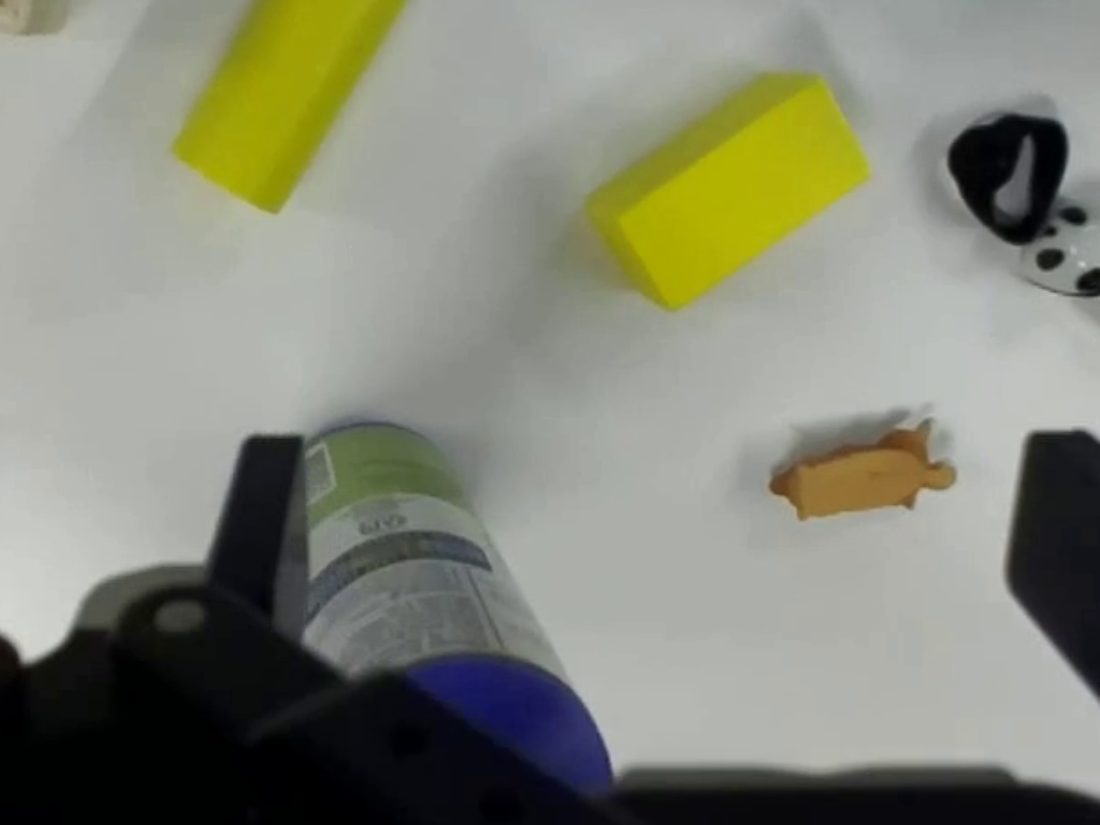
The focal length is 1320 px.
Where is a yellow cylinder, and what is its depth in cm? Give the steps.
Pixel: (306, 44)
Edges: (235, 38), (344, 102)
Apparent size = √((344 - 235)² + (102 - 38)²) = 126 px
Physical size ≈ 2.8 cm
Depth = focal length × physical size / apparent size = 1320 × 2.8 / 126 = 29.3 cm
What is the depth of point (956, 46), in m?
0.338
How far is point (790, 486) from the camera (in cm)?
34.7
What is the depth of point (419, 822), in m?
0.084
